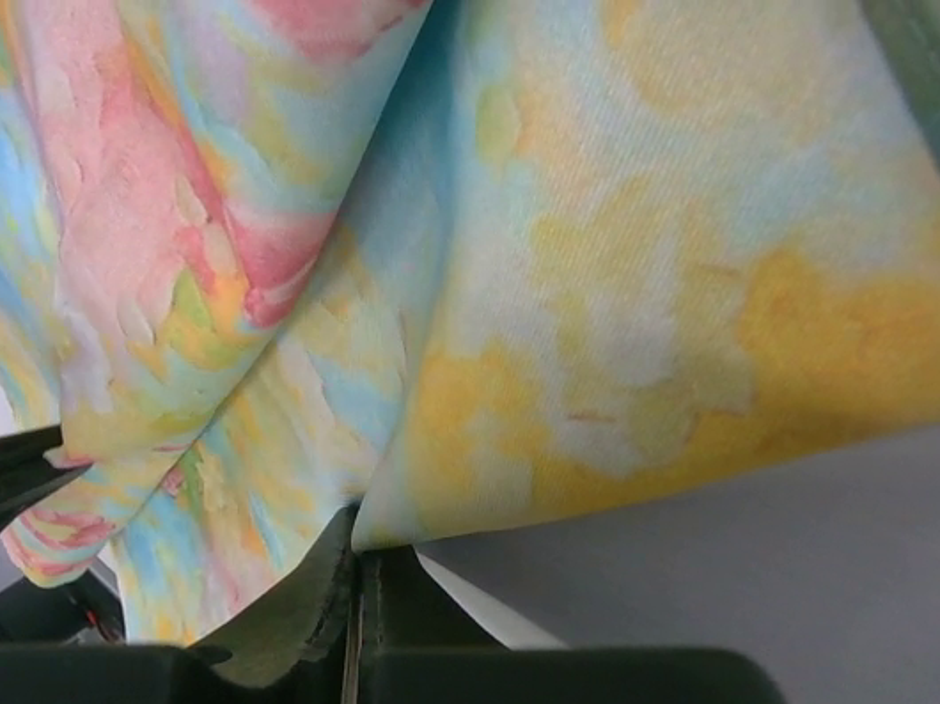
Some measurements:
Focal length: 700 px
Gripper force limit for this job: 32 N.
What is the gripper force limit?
32 N
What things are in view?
A pastel multicoloured cloth, dark gripper jaws holding it, and a grey surface behind.
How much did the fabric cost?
Can't tell from the photo.
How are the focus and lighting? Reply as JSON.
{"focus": "slightly soft", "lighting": "diffuse"}
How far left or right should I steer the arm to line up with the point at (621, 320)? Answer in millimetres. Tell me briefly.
Estimate: 30 mm right.
